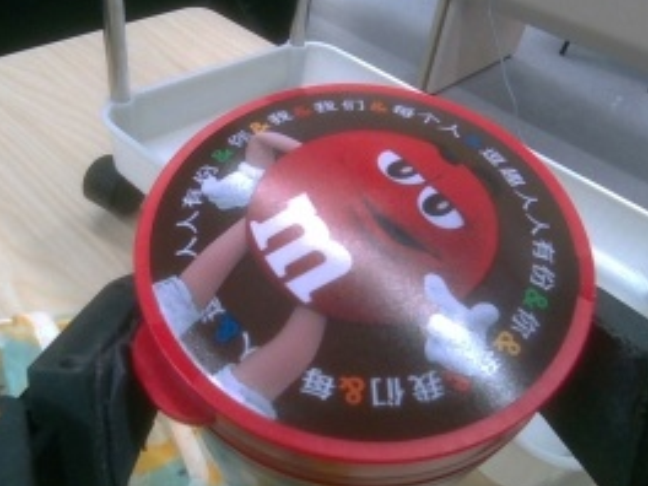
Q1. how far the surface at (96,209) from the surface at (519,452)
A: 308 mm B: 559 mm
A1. A: 308 mm

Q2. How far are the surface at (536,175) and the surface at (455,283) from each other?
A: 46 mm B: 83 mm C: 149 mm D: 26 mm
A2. D: 26 mm

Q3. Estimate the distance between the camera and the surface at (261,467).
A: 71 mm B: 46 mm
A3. A: 71 mm

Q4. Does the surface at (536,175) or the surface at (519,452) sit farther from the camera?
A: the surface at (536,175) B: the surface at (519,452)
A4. B: the surface at (519,452)

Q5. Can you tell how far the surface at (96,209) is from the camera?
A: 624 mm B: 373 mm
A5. B: 373 mm

